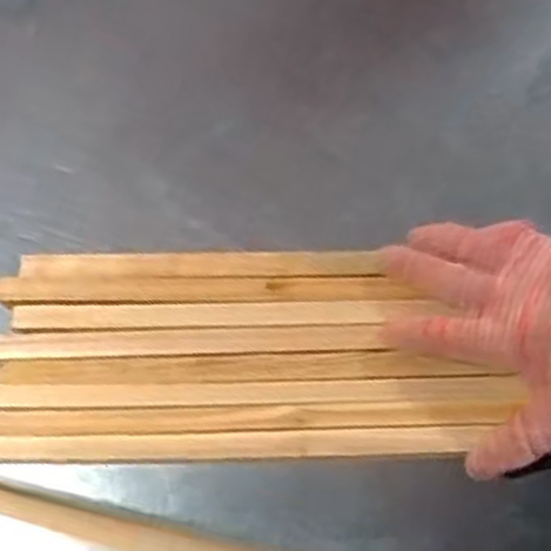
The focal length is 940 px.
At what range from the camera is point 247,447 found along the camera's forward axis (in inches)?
22.22

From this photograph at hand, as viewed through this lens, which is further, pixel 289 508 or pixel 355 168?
pixel 355 168

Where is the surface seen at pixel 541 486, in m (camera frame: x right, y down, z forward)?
(0.170, 0.136, 0.591)

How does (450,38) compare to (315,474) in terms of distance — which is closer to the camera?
(315,474)

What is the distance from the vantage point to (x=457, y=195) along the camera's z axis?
0.658 m

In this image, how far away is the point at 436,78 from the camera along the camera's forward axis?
0.681 m

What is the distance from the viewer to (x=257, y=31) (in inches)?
27.49

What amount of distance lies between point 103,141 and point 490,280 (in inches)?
11.37

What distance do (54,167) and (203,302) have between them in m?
0.160

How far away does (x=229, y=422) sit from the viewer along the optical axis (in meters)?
0.568

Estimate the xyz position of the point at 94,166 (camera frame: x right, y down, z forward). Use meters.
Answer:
(-0.125, -0.076, 0.663)

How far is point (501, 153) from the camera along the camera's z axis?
2.178ft

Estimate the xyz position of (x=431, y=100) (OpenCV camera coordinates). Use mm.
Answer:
(114, -127, 676)

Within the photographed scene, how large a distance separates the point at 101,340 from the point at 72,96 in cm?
19.4

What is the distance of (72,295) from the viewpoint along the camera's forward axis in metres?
0.594

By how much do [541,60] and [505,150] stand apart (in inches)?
3.07

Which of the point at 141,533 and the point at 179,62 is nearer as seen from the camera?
the point at 141,533

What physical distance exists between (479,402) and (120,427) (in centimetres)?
21.7

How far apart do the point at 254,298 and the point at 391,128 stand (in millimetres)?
174

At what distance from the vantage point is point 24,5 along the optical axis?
0.700 meters

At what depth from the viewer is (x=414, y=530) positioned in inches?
23.25
